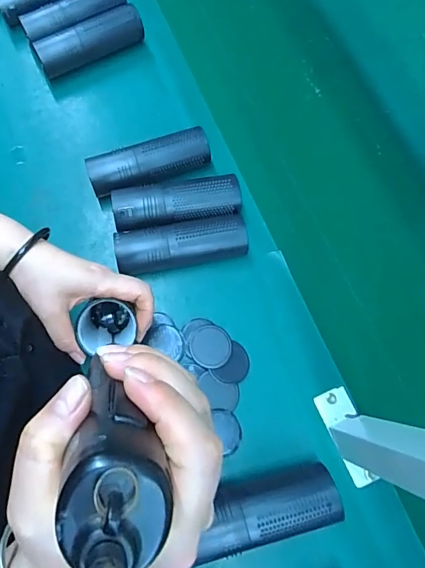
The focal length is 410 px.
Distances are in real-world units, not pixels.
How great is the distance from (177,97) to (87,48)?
0.503ft

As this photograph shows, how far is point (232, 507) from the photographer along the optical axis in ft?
1.495

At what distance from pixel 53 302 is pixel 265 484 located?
29.8cm

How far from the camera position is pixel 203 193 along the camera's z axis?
52.0 cm

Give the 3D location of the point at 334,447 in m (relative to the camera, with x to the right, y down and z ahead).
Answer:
(0.135, 0.179, 0.523)

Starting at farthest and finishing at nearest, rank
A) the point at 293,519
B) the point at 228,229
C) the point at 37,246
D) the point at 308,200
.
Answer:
1. the point at 308,200
2. the point at 228,229
3. the point at 293,519
4. the point at 37,246

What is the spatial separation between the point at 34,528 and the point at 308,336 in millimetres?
420

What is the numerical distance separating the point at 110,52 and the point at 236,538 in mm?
642

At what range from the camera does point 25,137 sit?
0.555m

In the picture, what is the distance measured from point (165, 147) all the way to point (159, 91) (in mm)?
148

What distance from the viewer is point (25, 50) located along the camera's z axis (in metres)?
0.590

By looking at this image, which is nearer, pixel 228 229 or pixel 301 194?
pixel 228 229

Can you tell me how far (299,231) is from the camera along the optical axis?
646 mm

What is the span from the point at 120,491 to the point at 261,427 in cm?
40.9

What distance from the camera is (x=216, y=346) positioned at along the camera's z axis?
0.518 metres

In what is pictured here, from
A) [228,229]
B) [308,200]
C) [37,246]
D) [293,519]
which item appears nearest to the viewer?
[37,246]

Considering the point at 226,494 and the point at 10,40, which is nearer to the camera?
the point at 226,494

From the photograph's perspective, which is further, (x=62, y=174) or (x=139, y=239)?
(x=62, y=174)

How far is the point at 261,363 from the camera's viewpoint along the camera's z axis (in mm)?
535

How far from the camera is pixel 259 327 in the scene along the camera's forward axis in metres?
0.545

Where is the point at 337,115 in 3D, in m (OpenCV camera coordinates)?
(0.189, -0.260, 0.625)

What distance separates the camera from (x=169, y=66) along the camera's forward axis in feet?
2.037

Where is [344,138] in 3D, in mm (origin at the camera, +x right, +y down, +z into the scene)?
(197, -221, 622)
